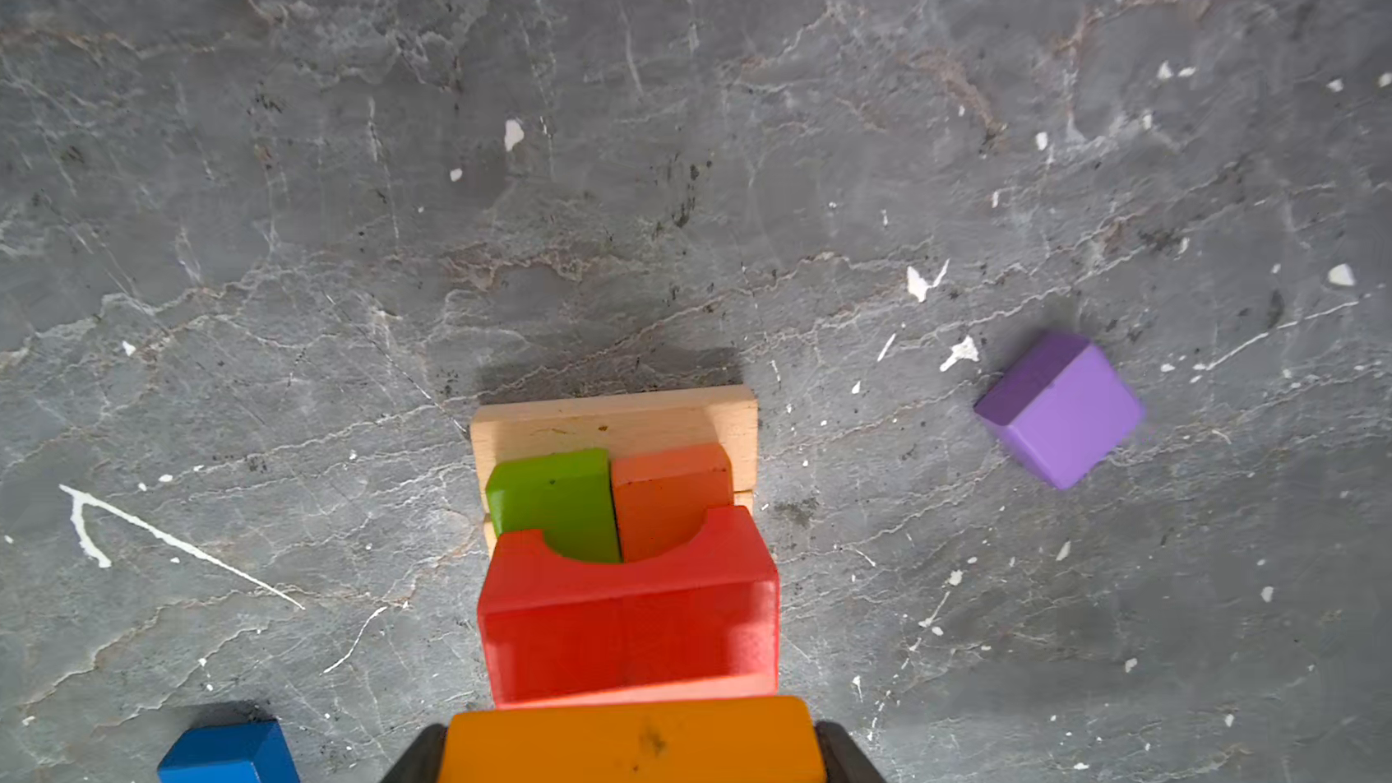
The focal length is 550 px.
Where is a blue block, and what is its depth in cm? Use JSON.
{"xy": [227, 771], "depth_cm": 17.4}
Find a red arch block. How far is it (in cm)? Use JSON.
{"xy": [660, 627], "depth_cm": 11.0}
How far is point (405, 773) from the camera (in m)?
0.083
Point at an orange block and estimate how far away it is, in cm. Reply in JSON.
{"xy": [676, 483], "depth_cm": 13.3}
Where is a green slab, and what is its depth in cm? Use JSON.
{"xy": [550, 493], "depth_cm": 13.3}
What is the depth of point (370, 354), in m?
0.147
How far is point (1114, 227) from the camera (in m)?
0.150
